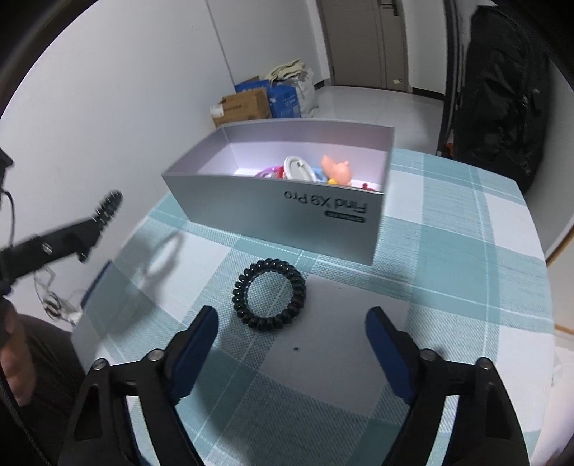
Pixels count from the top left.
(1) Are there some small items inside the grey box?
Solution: Yes, there are some small items inside the grey box.
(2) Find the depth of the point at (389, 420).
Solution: about 83 millimetres
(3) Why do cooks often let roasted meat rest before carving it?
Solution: Resting helps the meat keep more of its juices when it is cut.
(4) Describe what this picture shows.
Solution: A dark coiled ring lies on a pale blue and white checked table in front of an open grey box holding small items, with black gripper fingers in the foreground.
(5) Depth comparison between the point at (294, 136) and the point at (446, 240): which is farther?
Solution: the point at (294, 136)
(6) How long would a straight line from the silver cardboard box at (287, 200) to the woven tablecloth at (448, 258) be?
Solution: about 123 millimetres
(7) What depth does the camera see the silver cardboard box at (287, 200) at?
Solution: about 128 millimetres
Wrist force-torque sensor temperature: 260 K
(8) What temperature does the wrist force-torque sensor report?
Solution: The wrist force-torque sensor reports a temperature of 260 K.
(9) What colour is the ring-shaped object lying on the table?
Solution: Black or very dark brown
